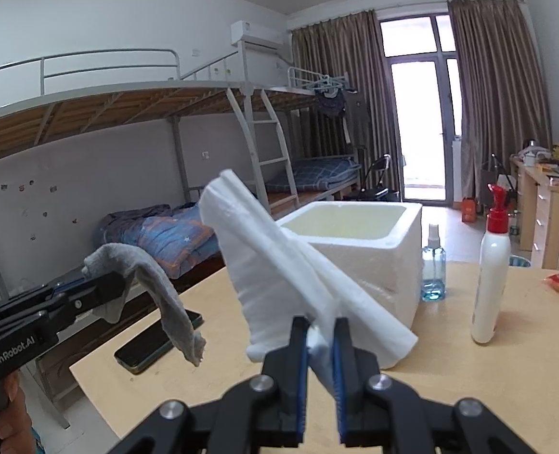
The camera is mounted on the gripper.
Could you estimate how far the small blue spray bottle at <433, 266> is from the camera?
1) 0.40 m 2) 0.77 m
1)
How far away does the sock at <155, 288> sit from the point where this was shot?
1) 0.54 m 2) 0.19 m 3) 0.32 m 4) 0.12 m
2)
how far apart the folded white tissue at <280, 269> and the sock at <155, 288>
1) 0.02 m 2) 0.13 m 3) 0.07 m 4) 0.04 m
2)
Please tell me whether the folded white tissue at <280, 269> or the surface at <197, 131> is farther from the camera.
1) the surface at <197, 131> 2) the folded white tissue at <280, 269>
1)
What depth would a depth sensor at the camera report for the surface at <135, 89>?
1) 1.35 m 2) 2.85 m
1)
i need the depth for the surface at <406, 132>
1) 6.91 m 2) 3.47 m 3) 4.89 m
2)
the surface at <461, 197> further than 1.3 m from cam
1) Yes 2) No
1)
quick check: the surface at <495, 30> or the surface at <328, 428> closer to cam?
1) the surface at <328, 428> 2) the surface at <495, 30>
1)
